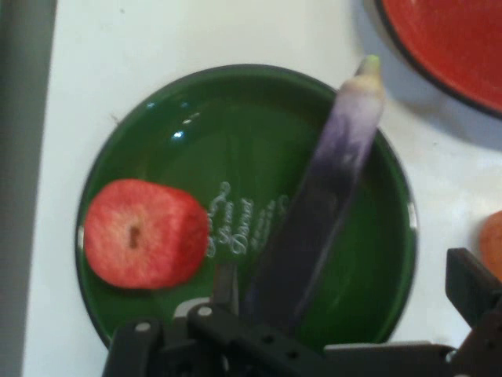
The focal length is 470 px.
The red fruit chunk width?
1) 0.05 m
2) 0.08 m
2) 0.08 m
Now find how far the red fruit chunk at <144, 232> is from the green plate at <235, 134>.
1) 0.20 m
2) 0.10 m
2) 0.10 m
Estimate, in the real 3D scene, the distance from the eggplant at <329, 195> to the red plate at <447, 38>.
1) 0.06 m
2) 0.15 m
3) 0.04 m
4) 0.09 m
2) 0.15 m
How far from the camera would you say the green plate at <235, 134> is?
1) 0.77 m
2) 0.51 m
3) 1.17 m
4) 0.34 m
4) 0.34 m
